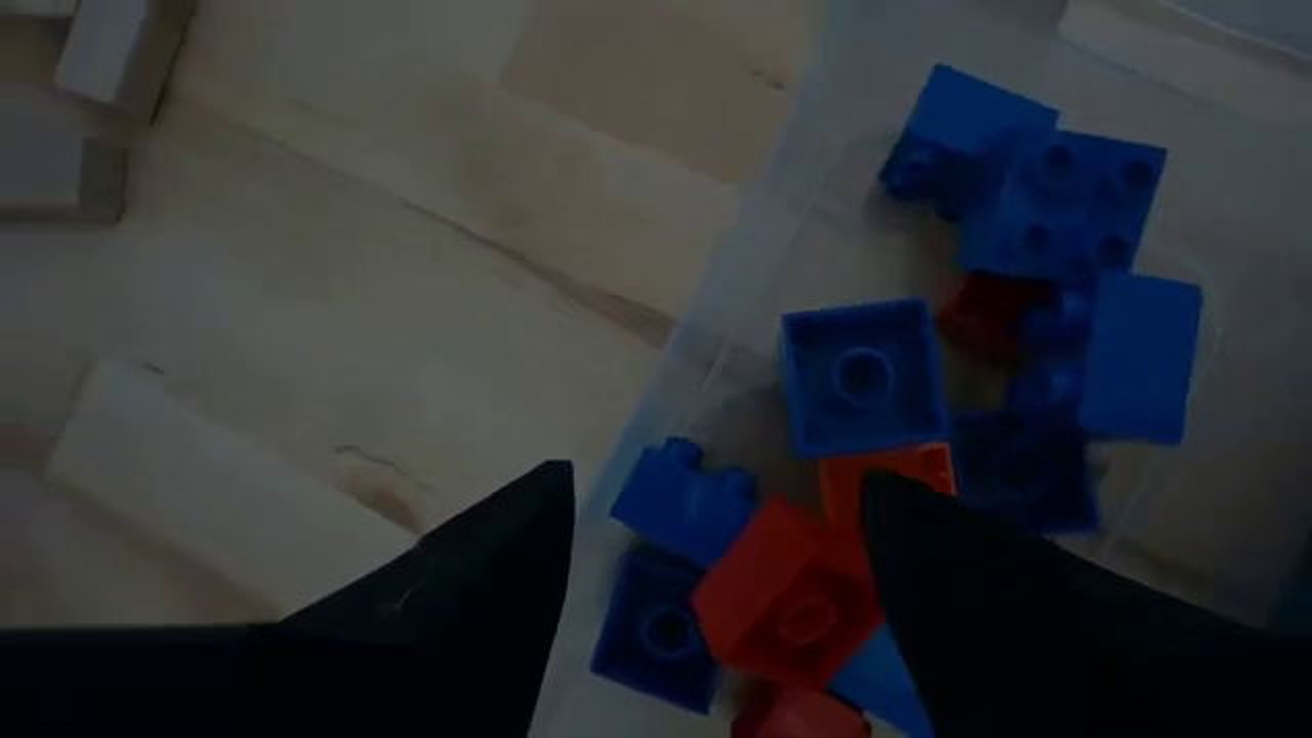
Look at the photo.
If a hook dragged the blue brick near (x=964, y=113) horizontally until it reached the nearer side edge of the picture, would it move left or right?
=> right
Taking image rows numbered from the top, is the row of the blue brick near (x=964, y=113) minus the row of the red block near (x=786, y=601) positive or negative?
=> negative
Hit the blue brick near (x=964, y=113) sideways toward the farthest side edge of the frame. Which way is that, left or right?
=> left
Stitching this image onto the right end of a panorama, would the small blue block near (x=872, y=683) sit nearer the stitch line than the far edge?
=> no
